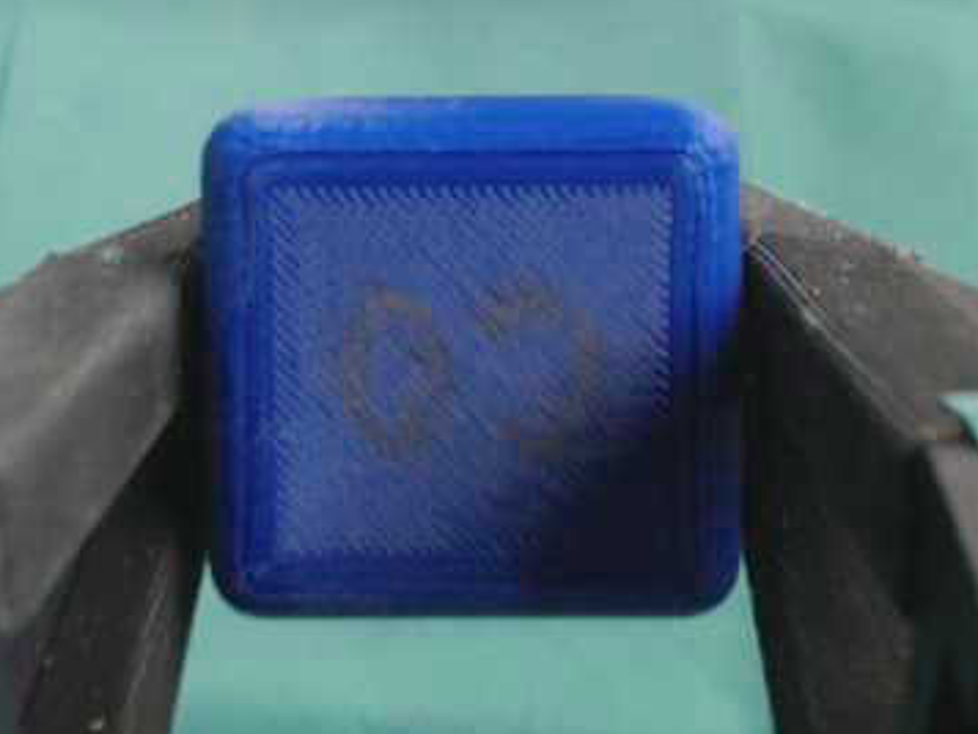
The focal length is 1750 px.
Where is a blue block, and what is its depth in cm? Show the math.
Position in the image: (399, 449)
Edges: (212, 356), (726, 356)
Size in the image = 726 - 212 = 514 px
Real size ≈ 4.2 cm
Distance = focal length · real size / size in the image = 1750 · 4.2 / 514 = 14.3 cm
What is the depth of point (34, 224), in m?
0.521
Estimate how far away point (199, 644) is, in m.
0.438
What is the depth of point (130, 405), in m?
0.124
